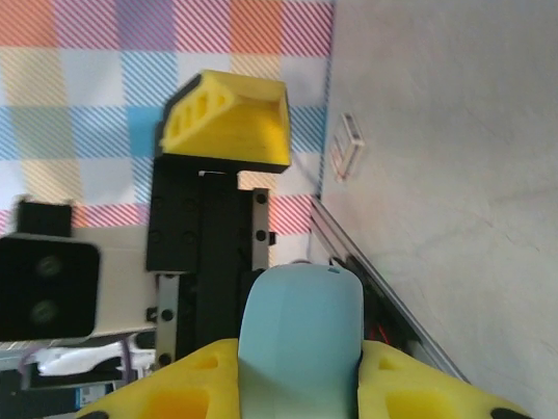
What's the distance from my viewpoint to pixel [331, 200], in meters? 0.709 m
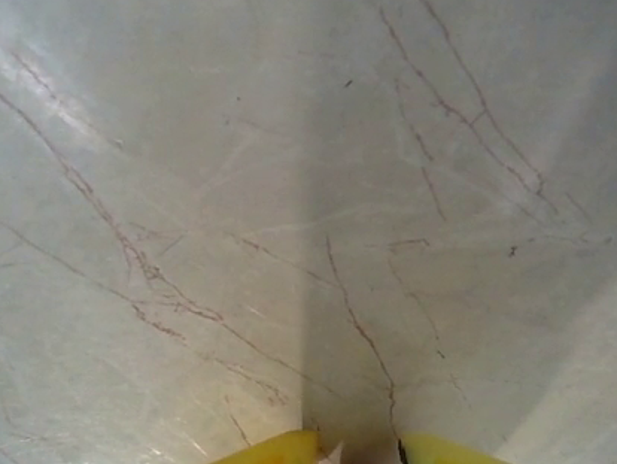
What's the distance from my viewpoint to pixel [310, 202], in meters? 0.070 m
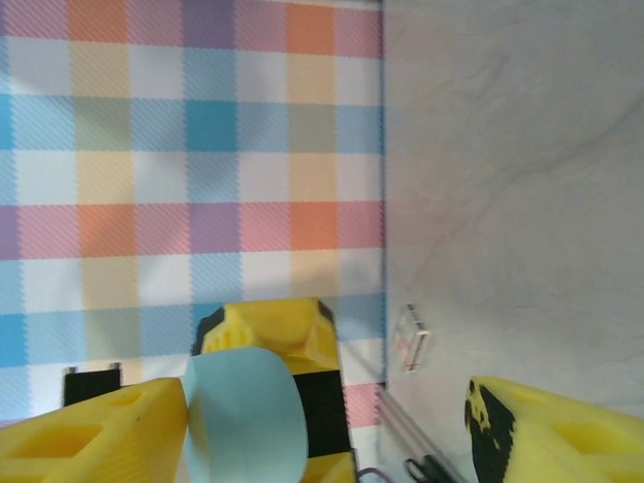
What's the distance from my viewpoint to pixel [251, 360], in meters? 0.100 m
